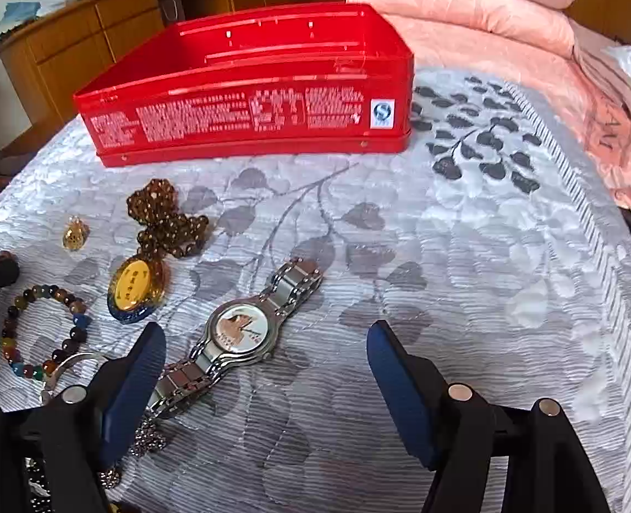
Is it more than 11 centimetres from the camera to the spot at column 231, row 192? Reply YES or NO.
YES

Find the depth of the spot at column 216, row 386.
About 12.7 centimetres.

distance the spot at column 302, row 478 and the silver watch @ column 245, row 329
Best guess: 6.5 centimetres.

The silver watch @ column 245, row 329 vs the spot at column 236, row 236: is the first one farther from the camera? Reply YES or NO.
NO

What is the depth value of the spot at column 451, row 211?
The spot at column 451, row 211 sits about 18.2 centimetres away.

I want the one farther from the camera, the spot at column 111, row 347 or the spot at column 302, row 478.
Probably the spot at column 111, row 347.

